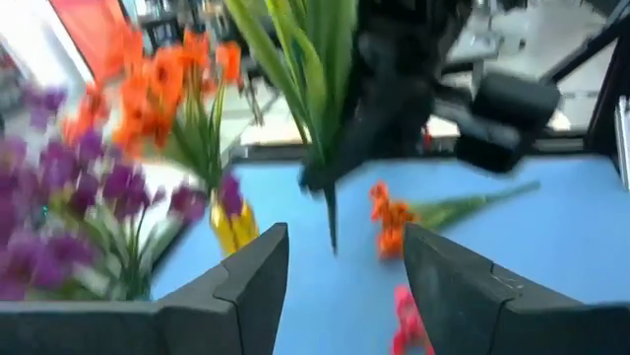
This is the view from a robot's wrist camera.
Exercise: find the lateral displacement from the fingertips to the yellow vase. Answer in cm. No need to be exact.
13 centimeters left, more or less.
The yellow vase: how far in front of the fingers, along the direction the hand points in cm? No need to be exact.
It's 30 centimeters.
